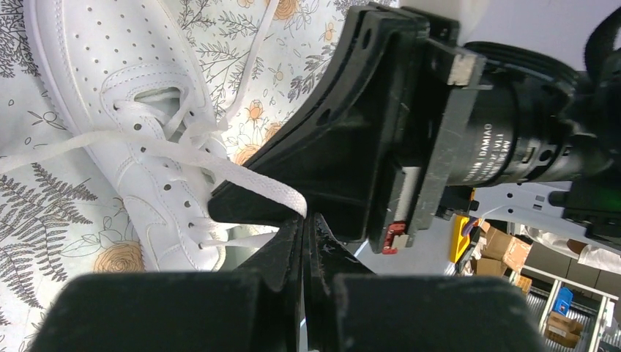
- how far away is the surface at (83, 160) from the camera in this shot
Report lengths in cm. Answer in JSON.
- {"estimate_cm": 22.6}
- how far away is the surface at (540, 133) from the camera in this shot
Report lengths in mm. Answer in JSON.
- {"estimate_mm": 132}
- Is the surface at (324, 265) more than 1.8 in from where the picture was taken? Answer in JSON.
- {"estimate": true}
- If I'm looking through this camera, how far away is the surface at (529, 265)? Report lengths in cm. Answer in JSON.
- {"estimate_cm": 388.8}
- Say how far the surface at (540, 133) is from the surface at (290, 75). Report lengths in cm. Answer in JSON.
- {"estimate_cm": 26.2}
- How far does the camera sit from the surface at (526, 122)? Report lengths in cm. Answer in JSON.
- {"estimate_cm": 13.0}
